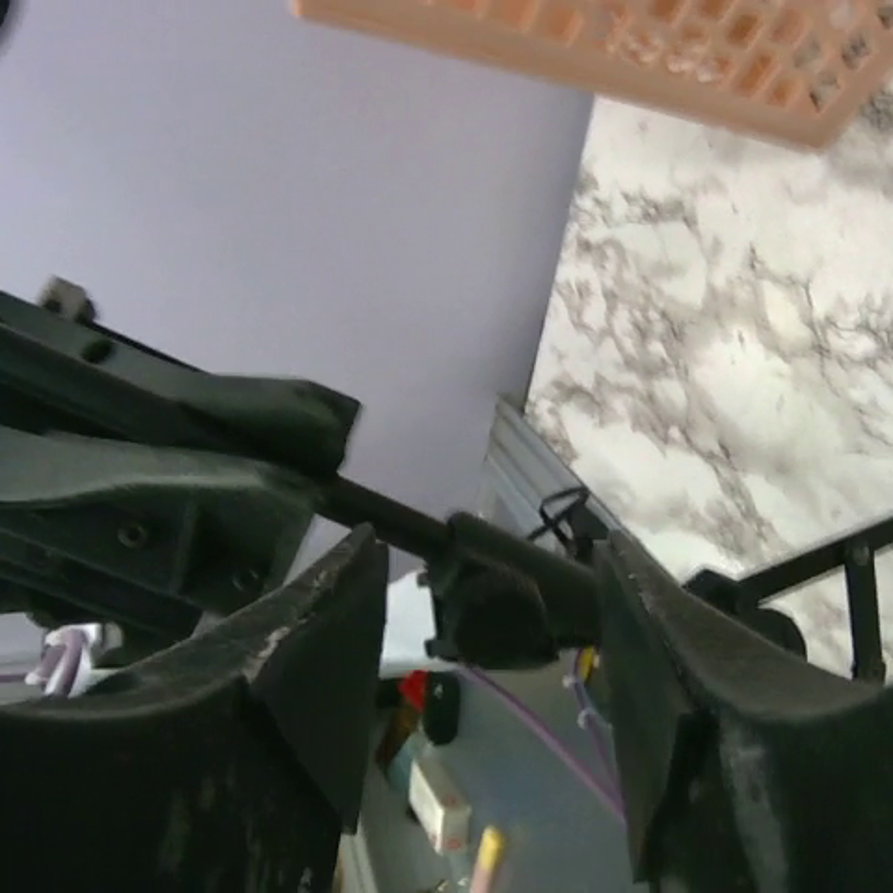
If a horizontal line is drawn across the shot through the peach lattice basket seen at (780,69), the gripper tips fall below it.
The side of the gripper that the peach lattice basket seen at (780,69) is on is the right.
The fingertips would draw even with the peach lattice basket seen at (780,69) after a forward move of 273 mm.
